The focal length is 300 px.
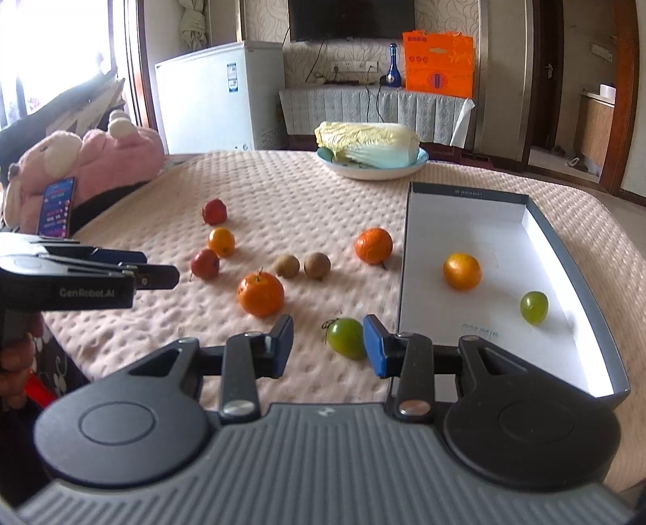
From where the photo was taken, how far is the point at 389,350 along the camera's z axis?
0.093m

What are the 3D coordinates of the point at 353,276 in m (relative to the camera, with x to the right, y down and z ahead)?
(0.026, 0.027, 0.294)

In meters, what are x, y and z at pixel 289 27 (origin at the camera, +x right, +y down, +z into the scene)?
(-0.286, -1.668, 1.803)

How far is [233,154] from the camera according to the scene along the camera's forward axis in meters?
0.670

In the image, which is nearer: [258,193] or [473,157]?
[258,193]

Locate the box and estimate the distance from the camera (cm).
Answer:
(565,258), 23.9 cm

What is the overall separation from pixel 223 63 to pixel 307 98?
606 mm

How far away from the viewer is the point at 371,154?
1.628 feet

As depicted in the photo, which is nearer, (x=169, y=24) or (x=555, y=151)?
(x=169, y=24)

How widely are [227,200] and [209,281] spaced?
0.658 ft

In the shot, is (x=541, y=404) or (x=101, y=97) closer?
(x=541, y=404)

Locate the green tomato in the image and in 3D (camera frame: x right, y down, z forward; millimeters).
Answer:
(346,338), at (13, 64, 206)

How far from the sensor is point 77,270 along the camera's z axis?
12.1cm

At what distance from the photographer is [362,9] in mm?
1585

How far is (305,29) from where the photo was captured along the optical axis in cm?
178.7

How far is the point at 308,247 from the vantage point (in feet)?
1.110

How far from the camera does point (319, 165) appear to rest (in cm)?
56.6

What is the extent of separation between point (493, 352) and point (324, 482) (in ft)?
0.208

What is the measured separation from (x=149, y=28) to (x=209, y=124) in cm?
110.1
